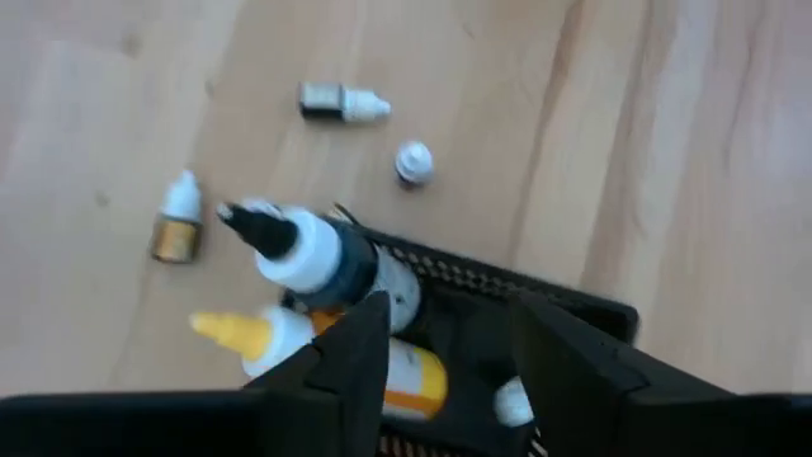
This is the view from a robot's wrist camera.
A laser rangefinder at the camera fires one pulse that strikes both the small white-capped bottle at <336, 102> and the yellow bottle at <267, 337>. Does the reflection off the small white-capped bottle at <336, 102> come back earlier? No
If the camera's near clipping plane were pushed steadily outward, which of the yellow bottle at <267, 337> or the small white-capped bottle at <336, 102> would get clipped first? The yellow bottle
